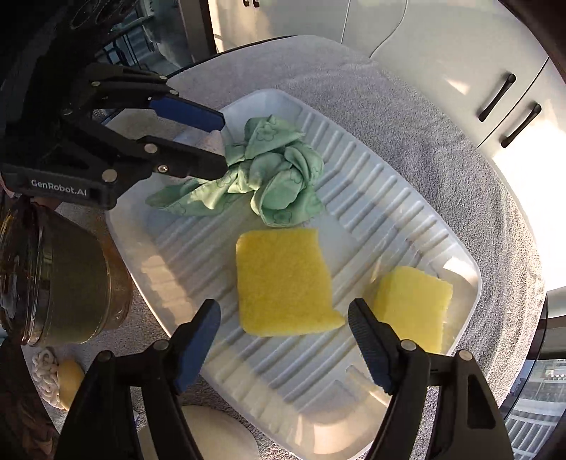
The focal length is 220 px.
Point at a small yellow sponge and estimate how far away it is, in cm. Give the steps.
Pixel: (283, 277)
Edges: (237, 285), (330, 279)
Size in pixels = sqrt((330 - 237)^2 + (285 - 279)^2) = 93 px
Actual size ≈ 5.0 cm
Depth = focal length * actual size / size in pixels = 220 * 5.0 / 93 = 11.8 cm
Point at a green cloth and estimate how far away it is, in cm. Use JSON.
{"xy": [274, 165], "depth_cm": 13.3}
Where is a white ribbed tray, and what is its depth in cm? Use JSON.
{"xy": [307, 390], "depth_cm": 12.4}
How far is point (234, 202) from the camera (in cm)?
16.1
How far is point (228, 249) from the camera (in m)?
0.152
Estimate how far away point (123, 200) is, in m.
0.132
